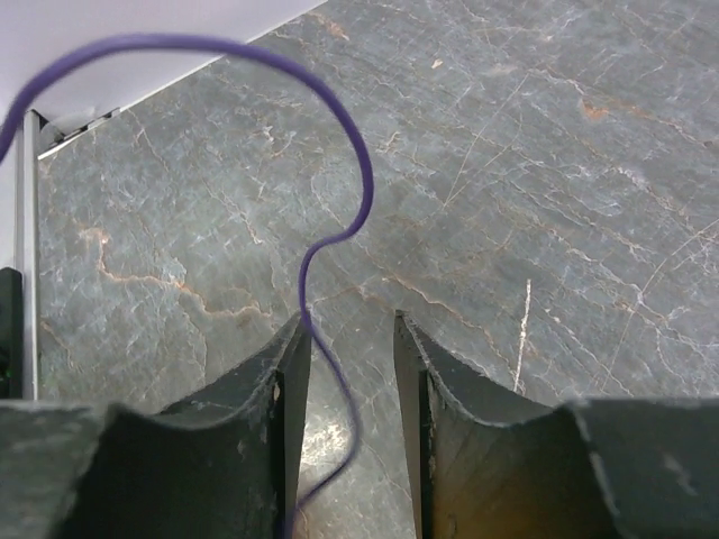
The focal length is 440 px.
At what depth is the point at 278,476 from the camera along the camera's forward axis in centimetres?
8.8

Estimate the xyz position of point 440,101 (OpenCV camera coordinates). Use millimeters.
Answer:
(64, -128, 333)

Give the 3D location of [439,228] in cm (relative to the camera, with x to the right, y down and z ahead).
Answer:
(5.4, -2.7, 28.7)

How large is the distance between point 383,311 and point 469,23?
260 millimetres

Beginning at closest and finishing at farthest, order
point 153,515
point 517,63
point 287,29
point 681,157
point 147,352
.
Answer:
point 153,515 < point 681,157 < point 147,352 < point 517,63 < point 287,29

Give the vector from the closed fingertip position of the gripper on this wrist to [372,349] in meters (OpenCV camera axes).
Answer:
(0.011, 0.029, 0.114)

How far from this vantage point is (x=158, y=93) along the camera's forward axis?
1.420 ft

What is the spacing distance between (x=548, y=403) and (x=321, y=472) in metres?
0.127

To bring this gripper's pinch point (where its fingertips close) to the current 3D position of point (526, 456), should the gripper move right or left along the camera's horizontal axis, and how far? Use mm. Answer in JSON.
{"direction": "right", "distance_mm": 20}

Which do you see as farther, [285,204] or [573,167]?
[285,204]

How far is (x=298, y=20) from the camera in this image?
1.393 feet

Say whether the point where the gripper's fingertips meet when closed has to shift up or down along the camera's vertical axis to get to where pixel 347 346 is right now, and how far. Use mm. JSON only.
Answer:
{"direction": "down", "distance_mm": 28}

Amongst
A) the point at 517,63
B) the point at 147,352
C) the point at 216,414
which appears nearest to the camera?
the point at 216,414

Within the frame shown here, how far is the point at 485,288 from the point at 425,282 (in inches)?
1.44

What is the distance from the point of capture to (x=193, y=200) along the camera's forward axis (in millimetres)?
355

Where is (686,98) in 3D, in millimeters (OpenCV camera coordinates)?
(214, -112, 282)

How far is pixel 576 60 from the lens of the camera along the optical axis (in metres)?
0.317

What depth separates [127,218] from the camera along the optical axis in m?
0.366

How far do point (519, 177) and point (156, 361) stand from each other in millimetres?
273

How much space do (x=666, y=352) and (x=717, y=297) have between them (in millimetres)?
41

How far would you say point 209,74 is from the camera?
0.425 m

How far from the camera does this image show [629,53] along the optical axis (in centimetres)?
30.8

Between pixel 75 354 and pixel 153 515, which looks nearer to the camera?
pixel 153 515

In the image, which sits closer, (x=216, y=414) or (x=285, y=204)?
(x=216, y=414)

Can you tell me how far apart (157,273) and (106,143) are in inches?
7.00

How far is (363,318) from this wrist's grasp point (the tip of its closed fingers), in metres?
0.125

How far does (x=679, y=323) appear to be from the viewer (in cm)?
22.7
